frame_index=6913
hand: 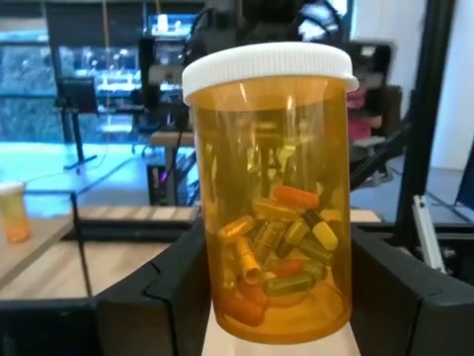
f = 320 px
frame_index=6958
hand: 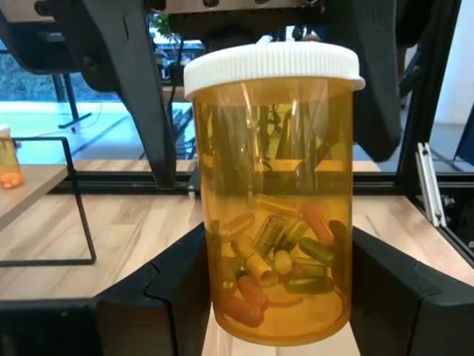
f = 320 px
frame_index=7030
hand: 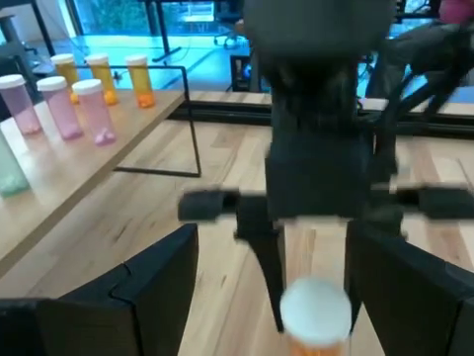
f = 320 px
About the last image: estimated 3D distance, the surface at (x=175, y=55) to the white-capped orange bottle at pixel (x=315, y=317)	4145 mm.
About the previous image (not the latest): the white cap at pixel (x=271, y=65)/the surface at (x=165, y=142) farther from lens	The surface at (x=165, y=142).
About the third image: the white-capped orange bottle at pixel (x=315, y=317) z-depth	201 mm.
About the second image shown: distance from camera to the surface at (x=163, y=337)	57 mm.
